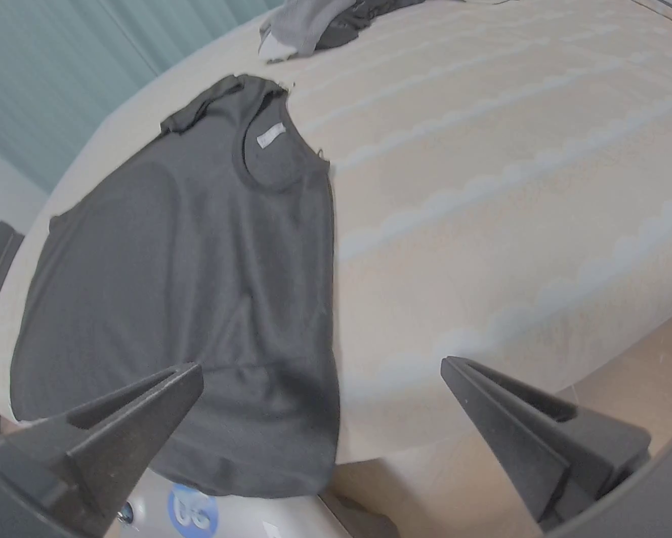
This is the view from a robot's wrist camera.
Query: distance camera the surface at (338, 390)
(in millimetres) Tell me briefly.
Result: Relative to the camera, the surface at (338, 390) sits at a depth of 129 mm.
Query: Please determine whether the surface at (399, 273) is closer to the camera than the surface at (104, 382). Write 1 for yes and 0 for no.
Result: 1
Query: is the surface at (405, 127) behind the surface at (419, 429) depth-wise
Write 1 for yes and 0 for no.
Result: 1
Query: What's the camera depth reading for the surface at (239, 238)? (in millimetres) Tell me briefly.
Result: Along the camera's viewing axis, the surface at (239, 238) is 194 mm out.
Query: Any idea how far the surface at (239, 238) is from the surface at (419, 429)? (in millimetres) Tell me briefly.
Result: The Euclidean distance from the surface at (239, 238) to the surface at (419, 429) measures 171 mm.
Query: If you stretched a string from the surface at (338, 390) straight to the surface at (201, 101), how long would it be? (in millimetres) Tell me briefly.
Result: The straight-line distance between the surface at (338, 390) and the surface at (201, 101) is 439 mm.
Query: What's the camera's distance to the surface at (201, 101)? (in millimetres) Tell me briefly.
Result: Seen from the camera, the surface at (201, 101) lies at a depth of 334 mm.
